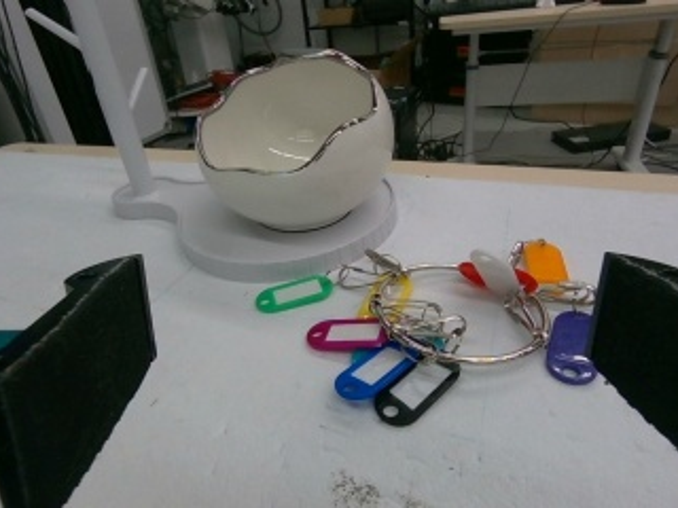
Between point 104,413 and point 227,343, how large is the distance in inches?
7.01

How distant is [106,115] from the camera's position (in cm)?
36.7

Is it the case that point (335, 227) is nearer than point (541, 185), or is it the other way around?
point (335, 227)

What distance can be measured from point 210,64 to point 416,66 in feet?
4.041

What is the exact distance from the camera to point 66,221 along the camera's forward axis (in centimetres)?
40.2

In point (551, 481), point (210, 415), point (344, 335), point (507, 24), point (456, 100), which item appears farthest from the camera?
point (456, 100)

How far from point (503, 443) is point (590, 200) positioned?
233mm

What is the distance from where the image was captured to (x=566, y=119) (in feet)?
7.473

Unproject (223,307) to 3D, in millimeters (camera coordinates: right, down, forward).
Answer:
(-70, 33, 277)

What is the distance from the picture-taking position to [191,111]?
8.708 feet

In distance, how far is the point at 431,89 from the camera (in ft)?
8.648

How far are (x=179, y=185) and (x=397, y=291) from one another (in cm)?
24.2

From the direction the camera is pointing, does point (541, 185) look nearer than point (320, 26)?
Yes

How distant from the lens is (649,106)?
162.0cm

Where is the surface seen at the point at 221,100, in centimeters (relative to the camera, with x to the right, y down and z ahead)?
(-8.6, -11.2, 33.3)

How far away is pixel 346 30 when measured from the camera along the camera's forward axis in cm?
281.4

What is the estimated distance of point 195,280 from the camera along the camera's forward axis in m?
0.304
